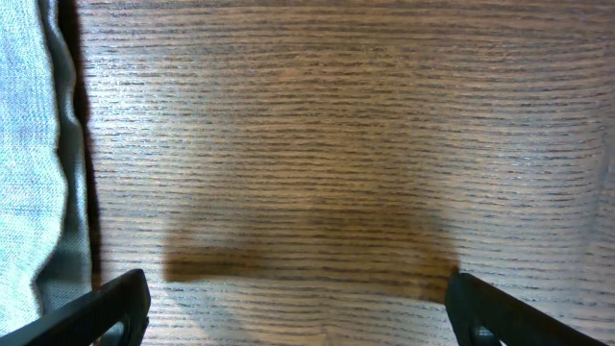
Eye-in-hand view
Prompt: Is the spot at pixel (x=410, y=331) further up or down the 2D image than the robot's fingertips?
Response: The spot at pixel (x=410, y=331) is further down in the 2D image.

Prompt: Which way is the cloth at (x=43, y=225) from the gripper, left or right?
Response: Left, I think.

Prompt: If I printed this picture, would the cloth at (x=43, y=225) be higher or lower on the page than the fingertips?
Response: The cloth at (x=43, y=225) is higher in the picture.

